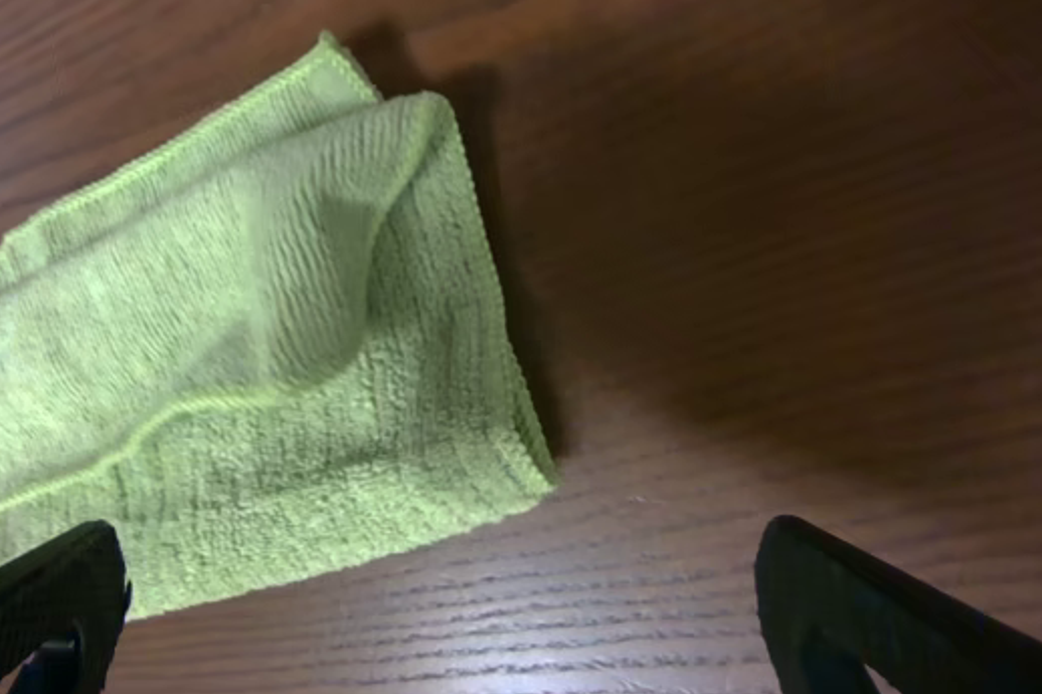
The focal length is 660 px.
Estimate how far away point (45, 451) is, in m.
0.20
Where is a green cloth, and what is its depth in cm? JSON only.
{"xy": [210, 371], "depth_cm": 15.9}
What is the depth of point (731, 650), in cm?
13.6
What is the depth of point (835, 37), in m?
0.13
